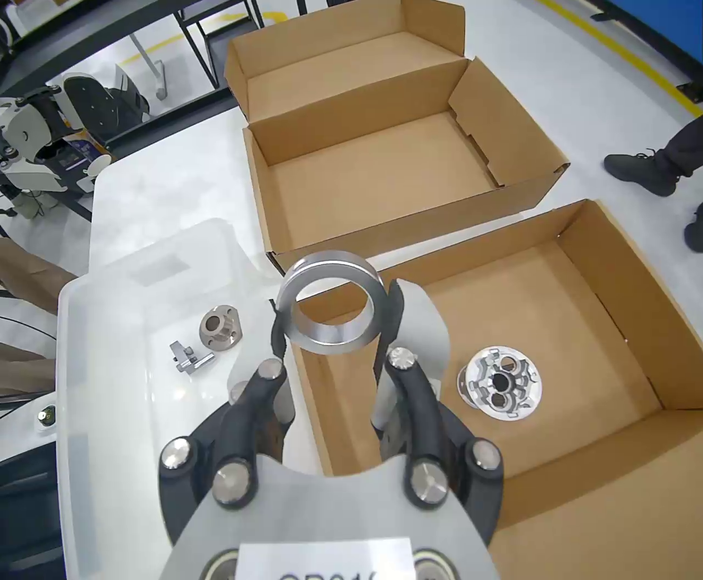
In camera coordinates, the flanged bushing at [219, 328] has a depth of 0.301 meters.
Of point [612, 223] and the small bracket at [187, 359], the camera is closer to point [612, 223].
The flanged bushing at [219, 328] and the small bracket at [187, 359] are 0.049 meters apart.
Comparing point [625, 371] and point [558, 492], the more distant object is point [625, 371].
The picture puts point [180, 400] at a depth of 0.294 meters.
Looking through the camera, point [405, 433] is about 0.075 meters away.
